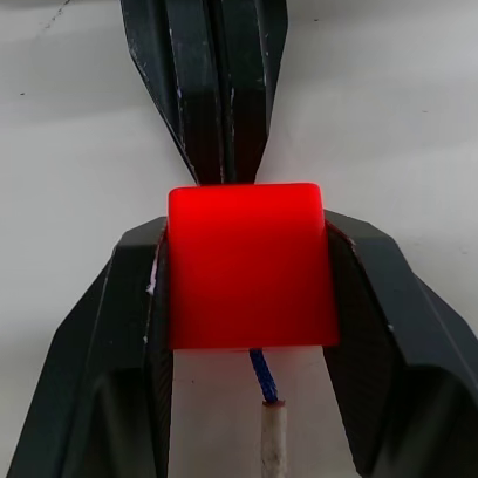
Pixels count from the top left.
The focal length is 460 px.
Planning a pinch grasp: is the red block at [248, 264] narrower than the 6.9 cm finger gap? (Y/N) Y
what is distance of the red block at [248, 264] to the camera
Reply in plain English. The red block at [248, 264] lies at roughly 8.0 cm from the camera.
